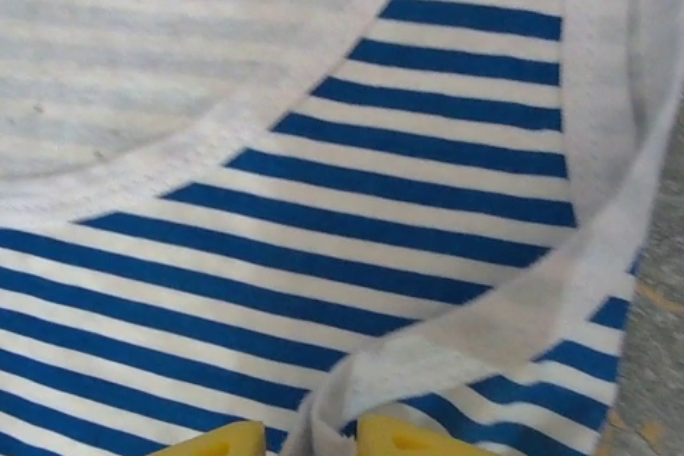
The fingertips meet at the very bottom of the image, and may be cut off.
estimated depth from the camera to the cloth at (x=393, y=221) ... 10.9 cm
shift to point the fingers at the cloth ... Right: 1.6 cm; up: 2.8 cm
